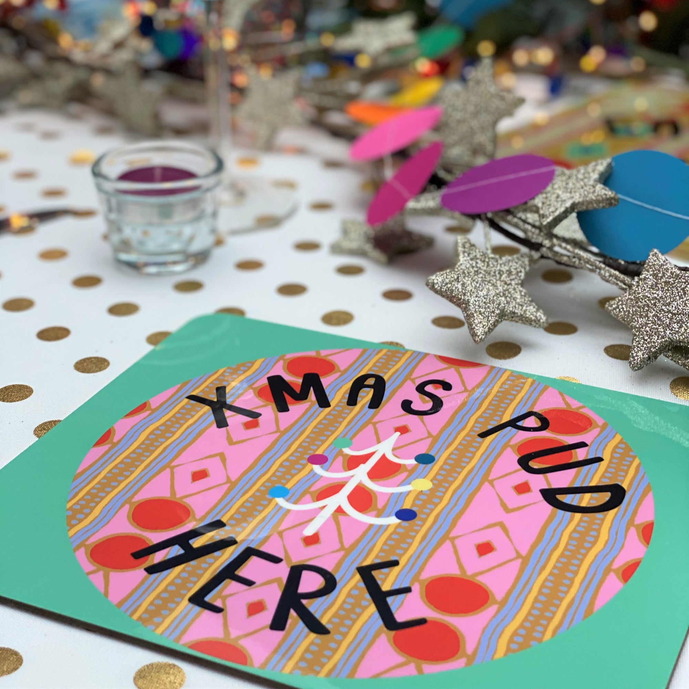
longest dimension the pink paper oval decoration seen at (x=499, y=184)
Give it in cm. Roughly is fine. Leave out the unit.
5
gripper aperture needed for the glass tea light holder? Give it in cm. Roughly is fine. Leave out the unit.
6
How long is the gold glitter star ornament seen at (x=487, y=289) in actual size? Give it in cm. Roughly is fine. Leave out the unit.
5
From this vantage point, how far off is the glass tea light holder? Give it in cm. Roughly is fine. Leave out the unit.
62
